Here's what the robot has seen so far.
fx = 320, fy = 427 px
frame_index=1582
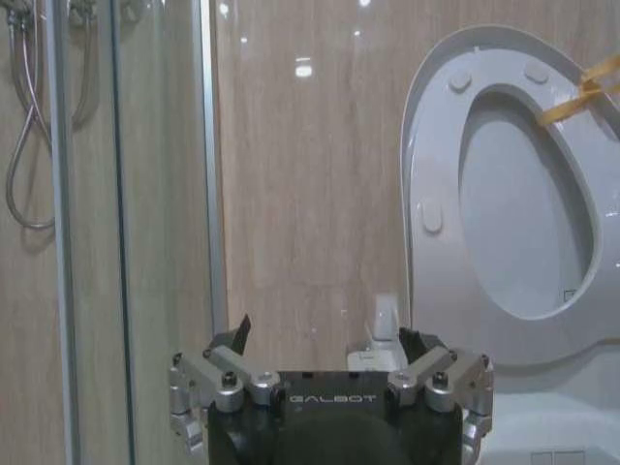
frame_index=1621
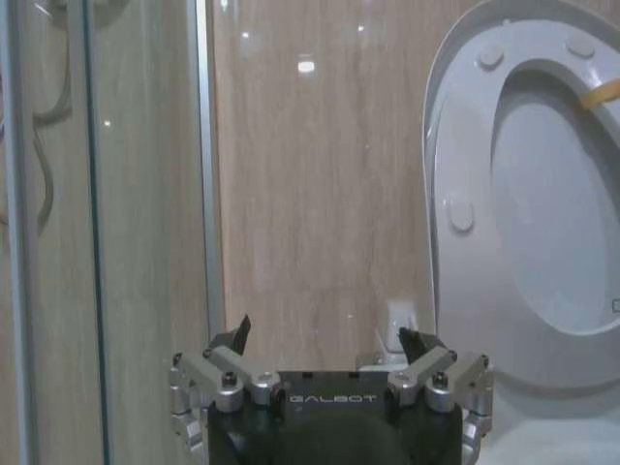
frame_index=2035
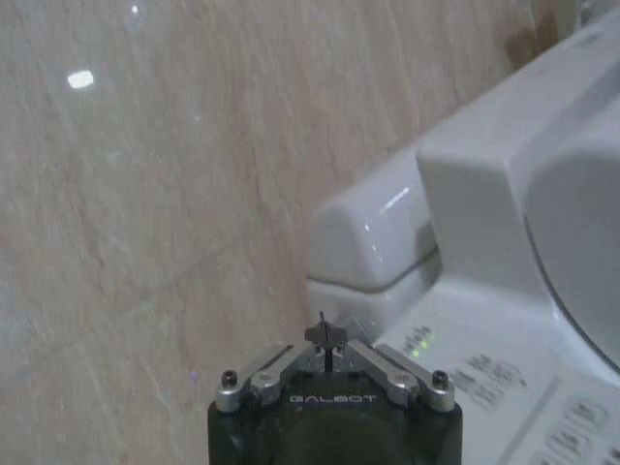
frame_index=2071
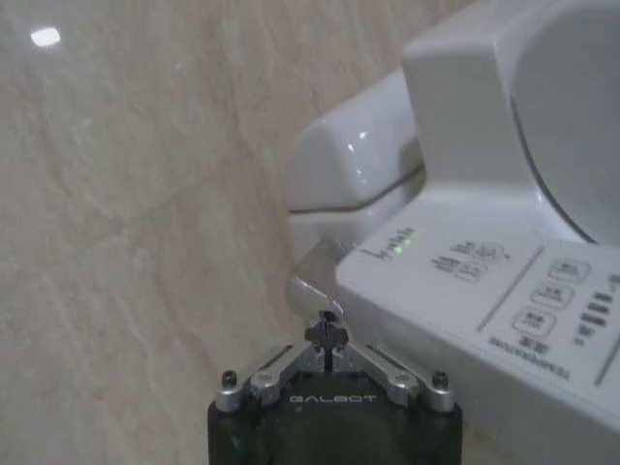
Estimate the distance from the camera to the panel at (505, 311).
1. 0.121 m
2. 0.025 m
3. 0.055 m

1. 0.121 m

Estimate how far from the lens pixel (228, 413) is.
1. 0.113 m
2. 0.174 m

1. 0.113 m

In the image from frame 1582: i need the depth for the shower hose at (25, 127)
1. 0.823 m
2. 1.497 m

1. 0.823 m

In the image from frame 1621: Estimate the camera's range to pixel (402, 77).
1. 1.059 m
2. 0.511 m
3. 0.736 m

3. 0.736 m

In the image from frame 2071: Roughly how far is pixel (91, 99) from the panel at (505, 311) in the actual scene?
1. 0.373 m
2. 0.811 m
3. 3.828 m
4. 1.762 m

1. 0.373 m

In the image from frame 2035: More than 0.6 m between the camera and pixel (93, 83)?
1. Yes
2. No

2. No

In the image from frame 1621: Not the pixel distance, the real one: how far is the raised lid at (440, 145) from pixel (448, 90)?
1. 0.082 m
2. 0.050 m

1. 0.082 m

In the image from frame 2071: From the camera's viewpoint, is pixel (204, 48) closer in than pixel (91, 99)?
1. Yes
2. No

2. No

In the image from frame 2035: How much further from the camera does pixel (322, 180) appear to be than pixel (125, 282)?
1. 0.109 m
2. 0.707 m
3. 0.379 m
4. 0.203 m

1. 0.109 m

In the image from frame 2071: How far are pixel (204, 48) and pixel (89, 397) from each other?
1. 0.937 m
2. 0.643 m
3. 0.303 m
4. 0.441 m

3. 0.303 m

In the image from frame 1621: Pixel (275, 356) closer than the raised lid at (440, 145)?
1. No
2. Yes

1. No

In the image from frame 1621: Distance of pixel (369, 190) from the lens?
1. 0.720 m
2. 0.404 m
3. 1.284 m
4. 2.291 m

1. 0.720 m

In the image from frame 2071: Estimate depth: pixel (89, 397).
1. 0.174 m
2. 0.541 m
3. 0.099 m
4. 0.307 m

4. 0.307 m

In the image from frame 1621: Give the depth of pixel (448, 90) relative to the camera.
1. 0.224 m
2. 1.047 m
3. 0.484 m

3. 0.484 m

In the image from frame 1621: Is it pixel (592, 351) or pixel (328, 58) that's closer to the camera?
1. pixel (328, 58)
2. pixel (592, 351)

2. pixel (592, 351)

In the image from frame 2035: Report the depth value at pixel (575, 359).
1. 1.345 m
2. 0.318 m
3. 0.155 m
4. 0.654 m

3. 0.155 m

